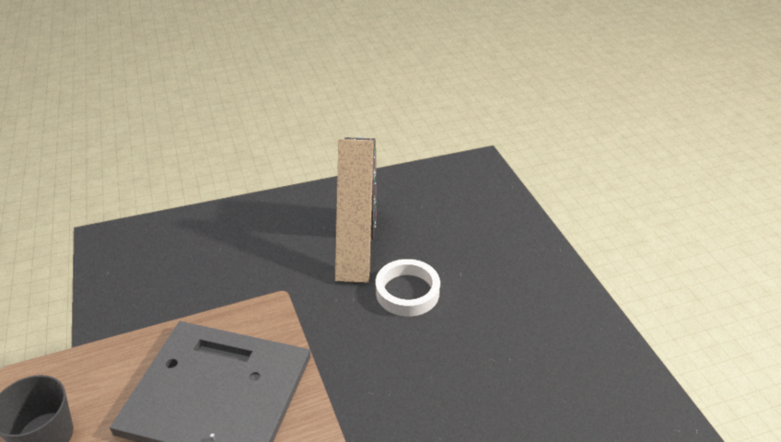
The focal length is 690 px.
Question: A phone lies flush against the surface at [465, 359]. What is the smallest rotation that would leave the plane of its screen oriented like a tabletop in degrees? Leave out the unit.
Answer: 0

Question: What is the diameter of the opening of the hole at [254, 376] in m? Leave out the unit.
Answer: 0.015

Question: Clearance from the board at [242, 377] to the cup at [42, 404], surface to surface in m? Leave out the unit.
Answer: 0.048

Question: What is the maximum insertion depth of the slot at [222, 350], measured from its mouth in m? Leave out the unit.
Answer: 0.015

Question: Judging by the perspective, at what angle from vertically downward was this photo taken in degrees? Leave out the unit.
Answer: 49

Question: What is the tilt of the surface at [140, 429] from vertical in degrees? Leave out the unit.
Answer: 89

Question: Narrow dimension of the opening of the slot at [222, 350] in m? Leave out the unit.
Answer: 0.020

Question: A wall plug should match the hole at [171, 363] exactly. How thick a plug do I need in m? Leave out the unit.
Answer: 0.016

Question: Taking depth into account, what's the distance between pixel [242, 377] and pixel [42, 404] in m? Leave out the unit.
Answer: 0.252

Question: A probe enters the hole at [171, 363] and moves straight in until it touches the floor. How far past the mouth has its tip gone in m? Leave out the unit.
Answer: 0.016

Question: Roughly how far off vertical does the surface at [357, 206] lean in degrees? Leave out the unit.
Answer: 31

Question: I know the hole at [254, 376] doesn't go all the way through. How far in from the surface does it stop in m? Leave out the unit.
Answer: 0.005

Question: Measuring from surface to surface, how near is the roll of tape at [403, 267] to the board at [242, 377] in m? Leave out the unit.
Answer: 0.137

